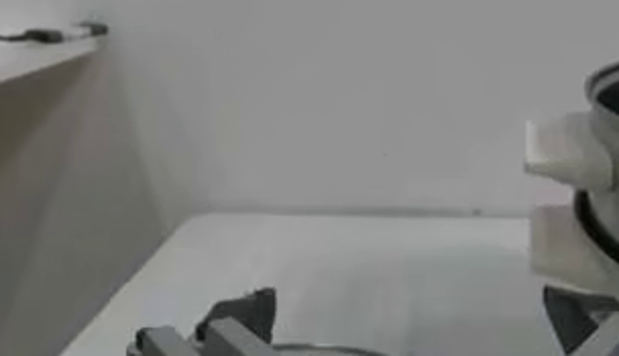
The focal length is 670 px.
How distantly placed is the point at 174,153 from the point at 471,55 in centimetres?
35.4

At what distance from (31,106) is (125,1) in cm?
17.6

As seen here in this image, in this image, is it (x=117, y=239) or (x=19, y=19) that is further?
(x=117, y=239)

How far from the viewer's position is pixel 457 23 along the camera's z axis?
0.66m

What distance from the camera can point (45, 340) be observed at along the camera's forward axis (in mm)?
922

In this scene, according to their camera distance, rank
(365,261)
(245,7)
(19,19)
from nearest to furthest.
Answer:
(365,261) < (245,7) < (19,19)

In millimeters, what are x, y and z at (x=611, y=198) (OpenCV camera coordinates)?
(155, 11, 329)

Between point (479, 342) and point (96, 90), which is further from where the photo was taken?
point (96, 90)

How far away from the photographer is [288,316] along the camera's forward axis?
0.57 m

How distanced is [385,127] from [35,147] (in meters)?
0.42

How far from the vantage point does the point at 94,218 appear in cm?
84.0

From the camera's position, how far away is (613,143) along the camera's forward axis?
0.31m

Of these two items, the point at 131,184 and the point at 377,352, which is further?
the point at 131,184

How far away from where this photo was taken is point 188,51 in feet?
2.43

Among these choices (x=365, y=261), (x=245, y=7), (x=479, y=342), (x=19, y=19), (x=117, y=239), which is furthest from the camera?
(x=117, y=239)

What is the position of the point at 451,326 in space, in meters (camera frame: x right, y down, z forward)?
(0.116, 0.120, 0.541)

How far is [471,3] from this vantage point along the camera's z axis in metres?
0.65

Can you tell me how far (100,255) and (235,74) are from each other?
29.6 cm

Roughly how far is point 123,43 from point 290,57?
0.19m

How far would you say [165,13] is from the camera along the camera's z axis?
0.73 m

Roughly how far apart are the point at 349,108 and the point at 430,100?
0.290ft

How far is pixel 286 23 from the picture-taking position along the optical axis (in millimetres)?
705

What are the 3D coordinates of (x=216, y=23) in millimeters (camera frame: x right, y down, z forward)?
(-97, -166, 721)
